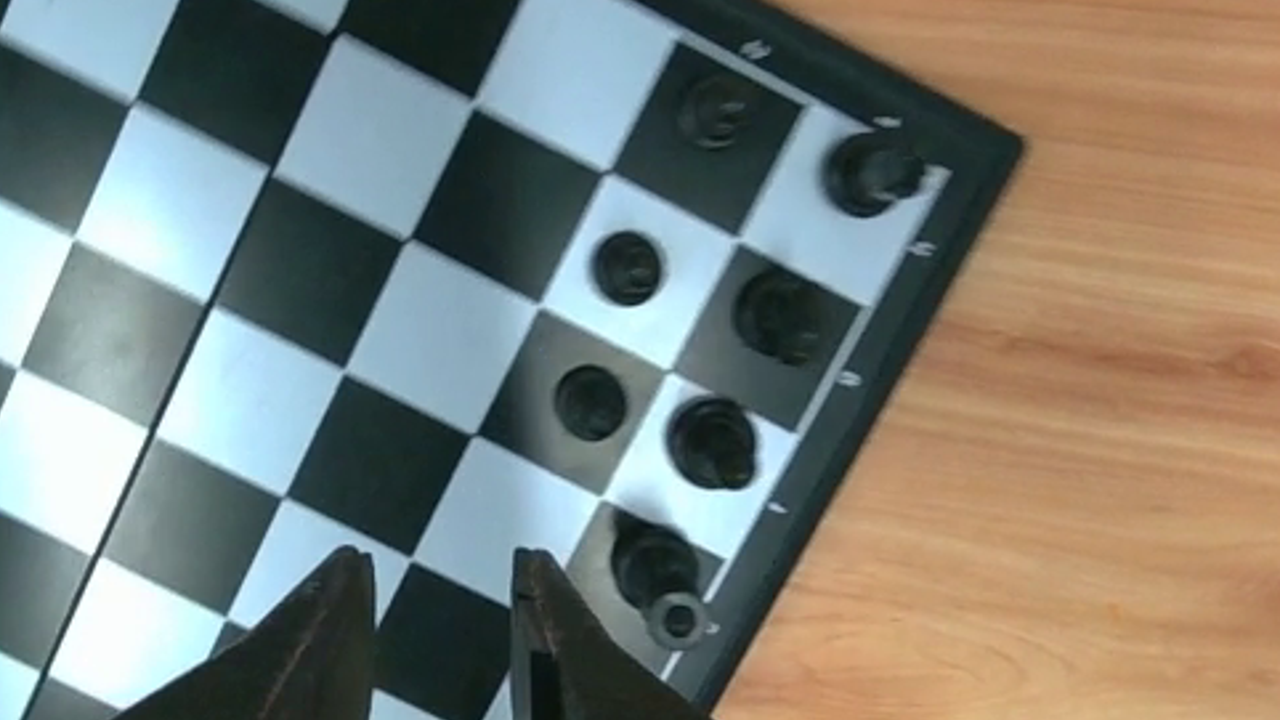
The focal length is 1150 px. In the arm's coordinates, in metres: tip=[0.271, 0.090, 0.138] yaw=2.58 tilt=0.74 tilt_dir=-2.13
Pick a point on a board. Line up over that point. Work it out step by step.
Board: at (211, 306)
Where the gripper would land: (463, 455)
Offset right in the picture ≈ -0.054 m
Offset up in the picture ≈ 0.032 m
Picture right, in the arm's axes = (cos(yaw), sin(yaw)) = (cos(2.58), sin(2.58)) = (-0.846, 0.533)
Picture up, in the arm's axes = (-sin(yaw), cos(yaw)) = (-0.533, -0.846)
Move = offset right · picture right + offset up · picture up = -0.054 · (-0.846, 0.533) + 0.032 · (-0.533, -0.846) = (0.029, -0.056) m
New position = tip + move = (0.271, 0.090) + (0.029, -0.056) = (0.300, 0.034) m
Length of the move = √(0.029² + (-0.056)²) = 0.063 m
Lined up before moving (within 0.02 m)? 0.063 ≥ 0.02, so no
